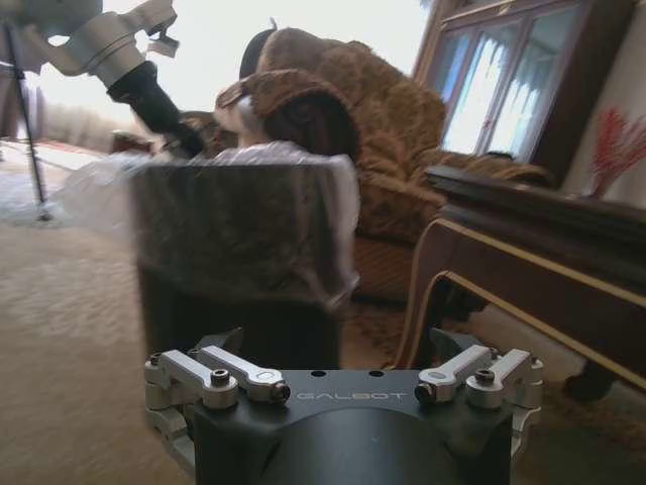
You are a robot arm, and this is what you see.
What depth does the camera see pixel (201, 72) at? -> 3218 mm.
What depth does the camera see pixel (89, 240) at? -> 1232 mm.
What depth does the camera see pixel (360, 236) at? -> 1301 mm.
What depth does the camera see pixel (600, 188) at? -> 2377 mm.
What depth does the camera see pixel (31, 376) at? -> 618 mm.
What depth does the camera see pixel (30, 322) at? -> 748 mm.
